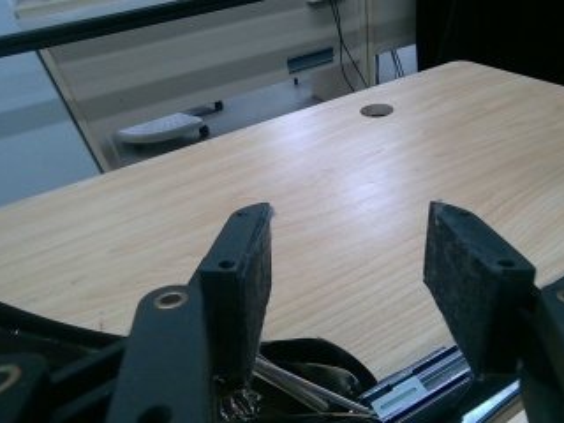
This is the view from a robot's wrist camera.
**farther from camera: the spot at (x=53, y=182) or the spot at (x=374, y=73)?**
The spot at (x=374, y=73).

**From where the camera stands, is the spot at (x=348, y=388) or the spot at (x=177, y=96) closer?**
The spot at (x=348, y=388).

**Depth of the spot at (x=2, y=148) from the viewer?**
1.27 meters.

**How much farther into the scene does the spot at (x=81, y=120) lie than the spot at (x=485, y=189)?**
1.02 meters.

